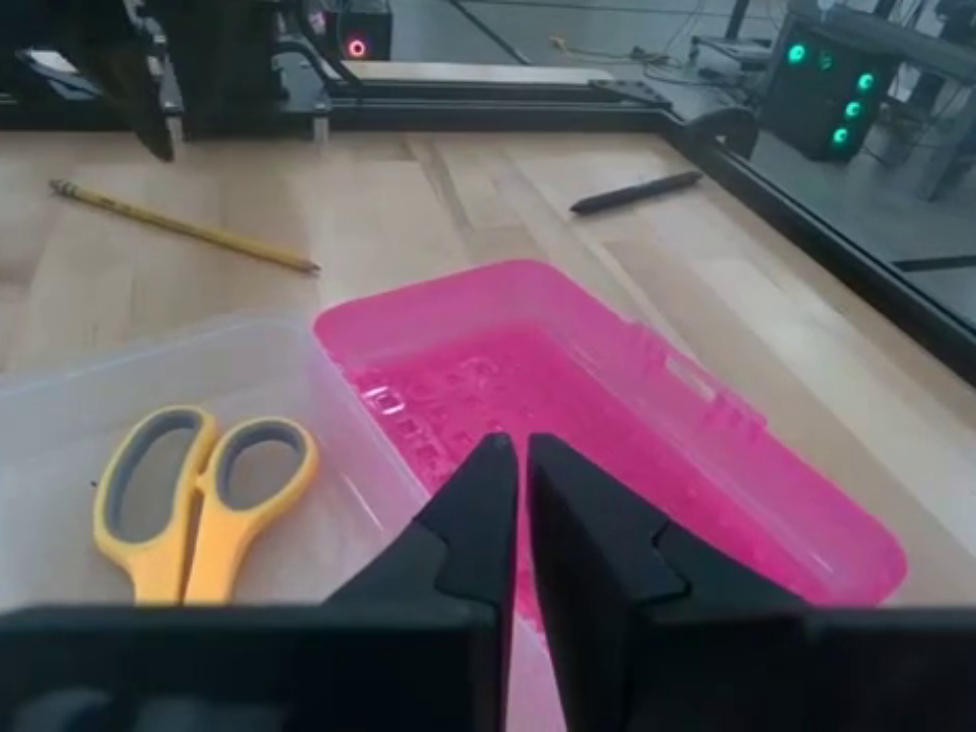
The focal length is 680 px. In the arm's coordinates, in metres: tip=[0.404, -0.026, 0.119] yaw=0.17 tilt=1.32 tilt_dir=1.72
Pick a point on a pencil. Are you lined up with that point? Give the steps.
Pencil: pixel (260, 249)
Going straight down, the gripper lands: below the image
Offset right in the image ≈ -0.120 m
Offset up in the image ≈ 0.272 m
Image right, in the arm's axes = (cos(yaw), sin(yaw)) = (cos(0.17), sin(0.17)) = (0.986, 0.169)
Image up, in the arm's axes = (-sin(yaw), cos(yaw)) = (-0.169, 0.986)
Move = offset right × image right + offset up × image up = -0.120 × (0.986, 0.169) + 0.272 × (-0.169, 0.986) = (-0.164, 0.248) m
New position = tip + move = (0.404, -0.026) + (-0.164, 0.248) = (0.240, 0.222) m
Distance to move = √((-0.164)² + 0.248²) = 0.297 m
Lined up (within 0.02 m)? 0.297 ≥ 0.02, so no
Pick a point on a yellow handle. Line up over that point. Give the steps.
Yellow handle: pixel (230, 525)
Going straight down, the gripper lands: below the image
Offset right in the image ≈ -0.081 m
Offset up in the image ≈ 0.074 m
Image right, in the arm's axes = (cos(yaw), sin(yaw)) = (cos(0.17), sin(0.17)) = (0.986, 0.169)
Image up, in the arm's axes = (-sin(yaw), cos(yaw)) = (-0.169, 0.986)
Move = offset right × image right + offset up × image up = -0.081 × (0.986, 0.169) + 0.074 × (-0.169, 0.986) = (-0.092, 0.059) m
New position = tip + move = (0.404, -0.026) + (-0.092, 0.059) = (0.312, 0.033) m
Distance to move = √((-0.092)² + 0.059²) = 0.109 m
Lined up already (within 0.02 m)? 0.109 ≥ 0.02, so no
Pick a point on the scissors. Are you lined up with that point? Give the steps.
Scissors: pixel (176, 578)
Going straight down, the gripper lands: below the image
Offset right in the image ≈ -0.092 m
Offset up in the image ≈ 0.053 m
Image right, in the arm's axes = (cos(yaw), sin(yaw)) = (cos(0.17), sin(0.17)) = (0.986, 0.169)
Image up, in the arm's axes = (-sin(yaw), cos(yaw)) = (-0.169, 0.986)
Move = offset right × image right + offset up × image up = -0.092 × (0.986, 0.169) + 0.053 × (-0.169, 0.986) = (-0.100, 0.037) m
New position = tip + move = (0.404, -0.026) + (-0.100, 0.037) = (0.304, 0.011) m
Distance to move = √((-0.100)² + 0.037²) = 0.107 m
Lined up (within 0.02 m)? 0.107 ≥ 0.02, so no
